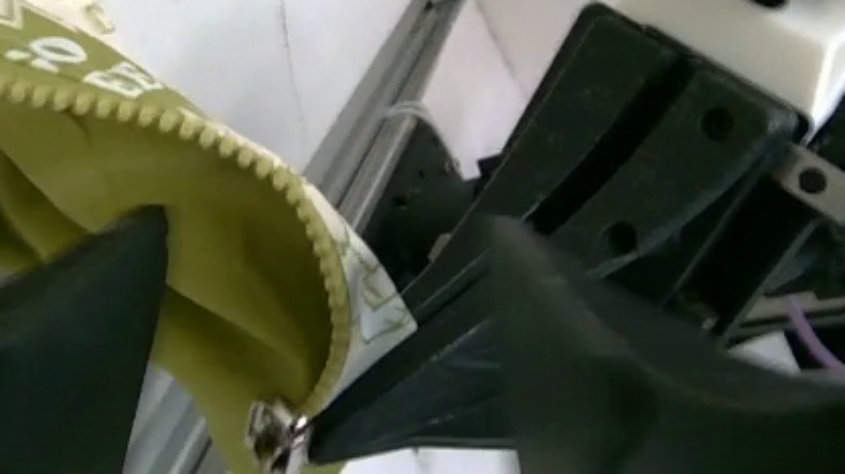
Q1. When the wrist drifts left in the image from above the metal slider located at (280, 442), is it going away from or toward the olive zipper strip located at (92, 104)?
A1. Toward

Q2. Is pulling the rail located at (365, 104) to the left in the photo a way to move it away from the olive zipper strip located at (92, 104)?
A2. No

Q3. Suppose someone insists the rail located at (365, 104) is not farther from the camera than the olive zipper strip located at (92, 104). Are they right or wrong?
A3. Wrong

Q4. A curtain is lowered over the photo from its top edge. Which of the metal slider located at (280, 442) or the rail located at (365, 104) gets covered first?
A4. The rail

